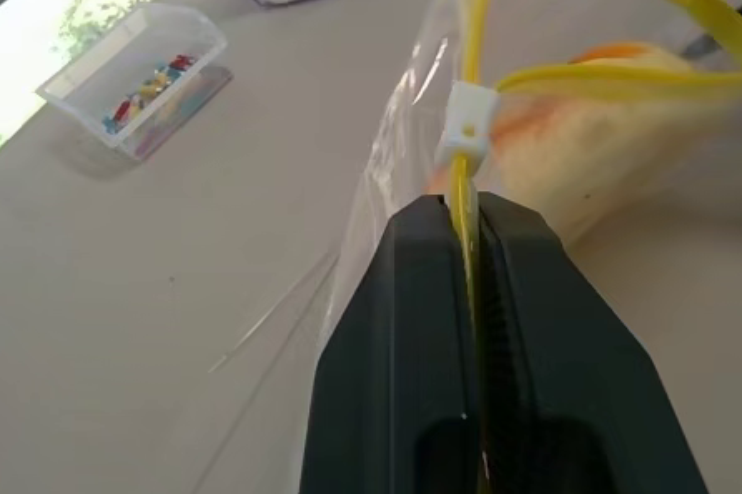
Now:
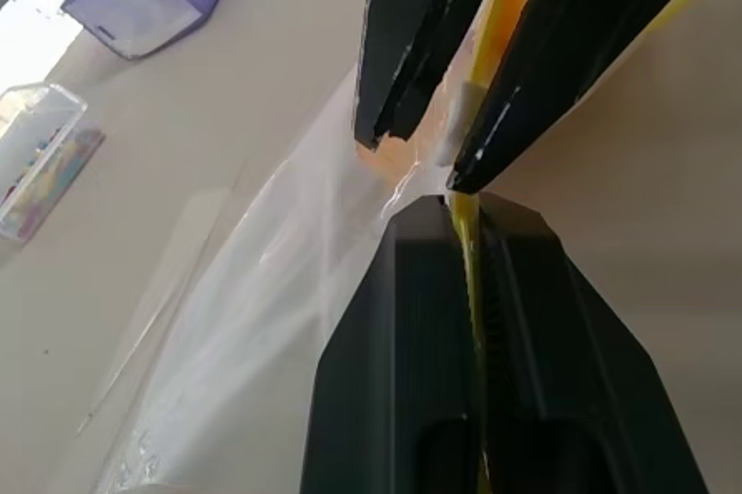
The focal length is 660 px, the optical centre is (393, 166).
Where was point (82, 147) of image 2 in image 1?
[209, 81]
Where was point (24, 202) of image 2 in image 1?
[146, 122]
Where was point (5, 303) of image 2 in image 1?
[117, 217]
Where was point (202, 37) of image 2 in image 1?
[345, 1]
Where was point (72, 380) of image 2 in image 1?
[203, 313]
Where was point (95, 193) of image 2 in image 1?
[222, 131]
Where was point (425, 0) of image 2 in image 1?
moved
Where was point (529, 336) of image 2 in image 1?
on the gripper
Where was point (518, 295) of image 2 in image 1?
on the gripper
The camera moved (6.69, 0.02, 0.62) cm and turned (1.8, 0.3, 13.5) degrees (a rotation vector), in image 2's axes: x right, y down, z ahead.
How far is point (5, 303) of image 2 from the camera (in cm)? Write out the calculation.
In image 1: (117, 217)
Lens distortion: small
Without the rotation = (117, 217) rotated by (-1.8, -0.3, -13.5) degrees = (134, 302)
Shift in x = 134 - 5 = 129 px
Pixels from centre = 134 - 393 = -259 px
Depth = (focal length × move right - pixels from centre × move ahead) / shift = (660 × 6.69 - (-259) × 0.62) / 129 = (4415.4 - (-160.58)) / 129 = 4575.98 / 129 = 35.5 cm
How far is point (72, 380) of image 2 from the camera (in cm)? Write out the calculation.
In image 1: (203, 313)
Lens distortion: small
Without the rotation = (203, 313) rotated by (-1.8, -0.3, -13.5) degrees = (240, 376)
Shift in x = 240 - 72 = 168 px
Pixels from centre = 240 - 393 = -153 px
Depth = (focal length × move right - pixels from centre × move ahead) / shift = (660 × 6.69 - (-153) × 0.62) / 168 = (4415.4 - (-94.86)) / 168 = 4510.26 / 168 = 26.8 cm
